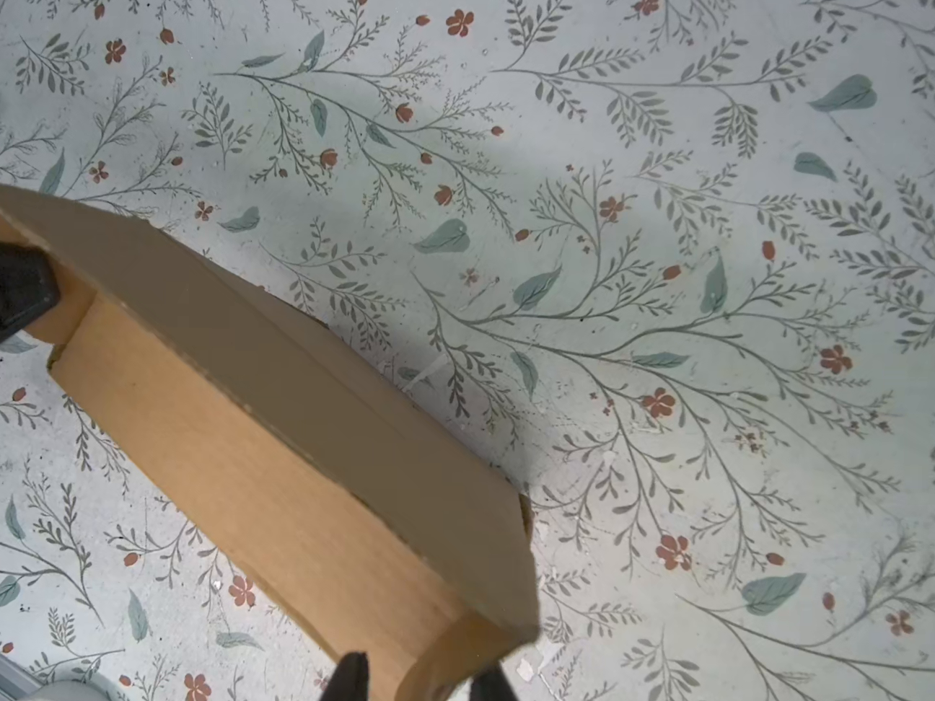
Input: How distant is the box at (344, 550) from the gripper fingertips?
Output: about 4.5cm
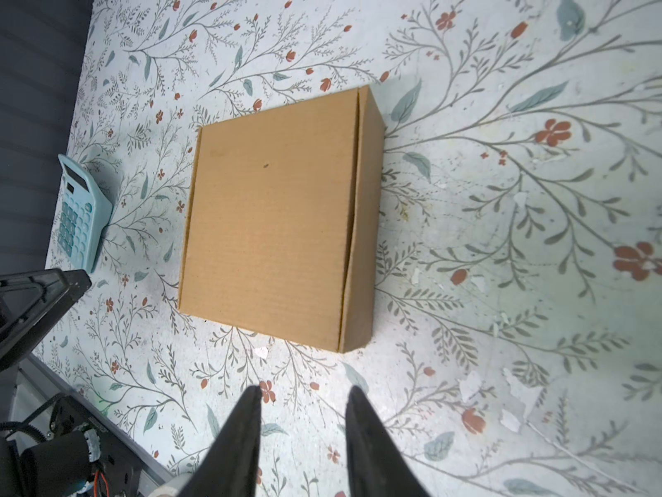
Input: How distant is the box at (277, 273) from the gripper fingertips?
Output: about 9.8cm
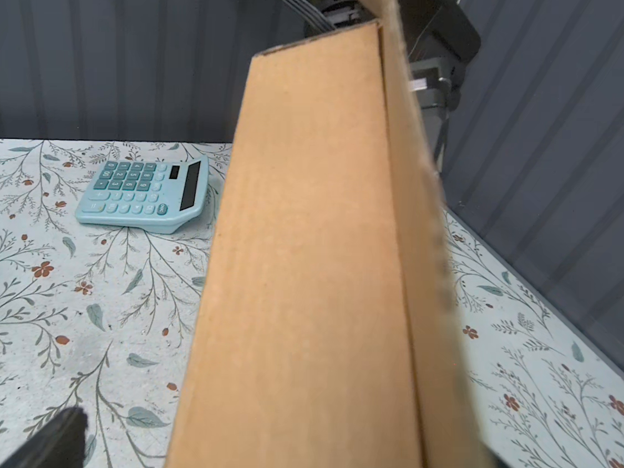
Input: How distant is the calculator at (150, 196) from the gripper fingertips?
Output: about 38.4cm
